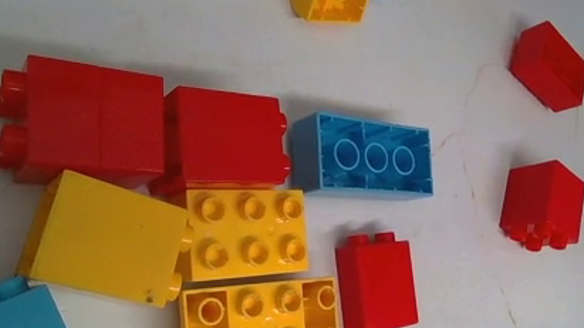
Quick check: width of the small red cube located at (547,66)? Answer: 3.6 cm
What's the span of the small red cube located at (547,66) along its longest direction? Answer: 5.6 cm
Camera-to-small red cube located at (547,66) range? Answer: 32.9 cm
